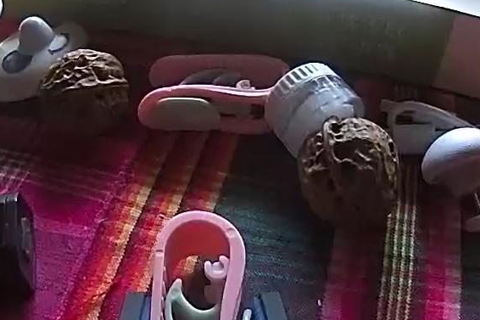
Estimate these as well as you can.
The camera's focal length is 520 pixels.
> With the gripper camera view in mind, would the walnut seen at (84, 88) be narrower than 1.4 centimetres?
no
> camera fixed. does the walnut move left or right to get centred horizontally?
right
> Compared with the pink clip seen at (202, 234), is the walnut further right or left in the photo?
left
> If someone slid the pink clip over to the walnut, would it travel up or down in the frame?
up
